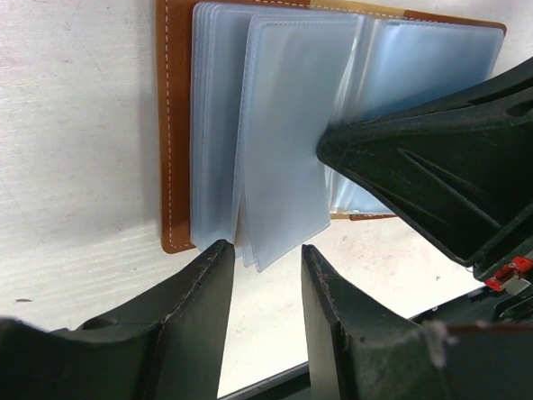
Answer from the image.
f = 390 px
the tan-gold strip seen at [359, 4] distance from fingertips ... 4.2 inches
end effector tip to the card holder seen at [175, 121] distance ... 2.4 inches
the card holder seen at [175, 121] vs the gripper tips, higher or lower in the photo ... higher
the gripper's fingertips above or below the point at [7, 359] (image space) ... above
